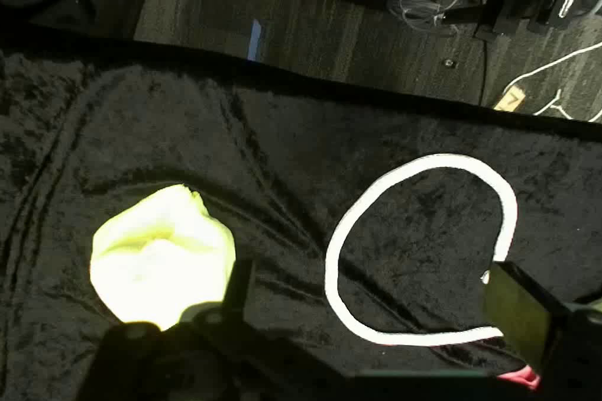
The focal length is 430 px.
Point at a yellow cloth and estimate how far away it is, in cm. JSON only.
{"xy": [163, 252], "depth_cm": 42.1}
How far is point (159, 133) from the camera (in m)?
0.44
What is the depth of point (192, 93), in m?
0.42
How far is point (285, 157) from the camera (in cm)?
44.7
